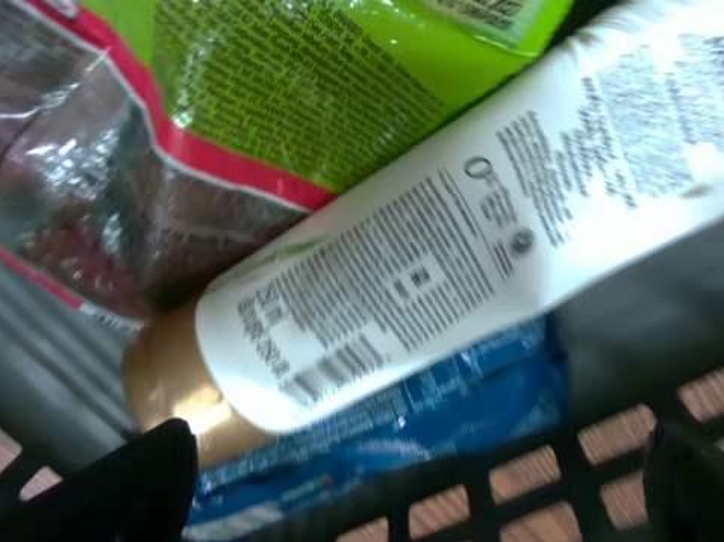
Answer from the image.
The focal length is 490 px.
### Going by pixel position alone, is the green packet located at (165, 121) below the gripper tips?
No

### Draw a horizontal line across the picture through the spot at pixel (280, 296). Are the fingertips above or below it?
Below

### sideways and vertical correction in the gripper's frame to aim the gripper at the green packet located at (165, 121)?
5.1cm to the left, then 5.6cm up

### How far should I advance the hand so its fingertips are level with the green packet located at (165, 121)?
Around 3.5cm

